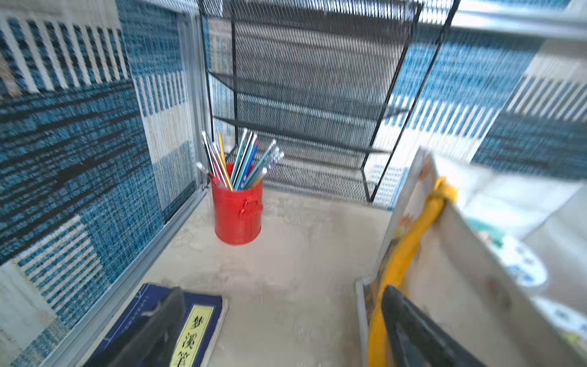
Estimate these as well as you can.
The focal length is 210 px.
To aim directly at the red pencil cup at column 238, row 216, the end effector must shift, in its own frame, down.
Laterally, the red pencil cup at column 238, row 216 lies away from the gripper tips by 7.9 cm to the left.
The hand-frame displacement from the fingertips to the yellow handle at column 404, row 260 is 10.2 cm to the right, 5.0 cm down and 6.4 cm forward.
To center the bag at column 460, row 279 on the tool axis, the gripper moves 11.3 cm to the right and 2.5 cm down.
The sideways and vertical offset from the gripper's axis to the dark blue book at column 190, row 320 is 12.0 cm to the left and 18.4 cm down.
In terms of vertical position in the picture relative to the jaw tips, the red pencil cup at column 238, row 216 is further up.
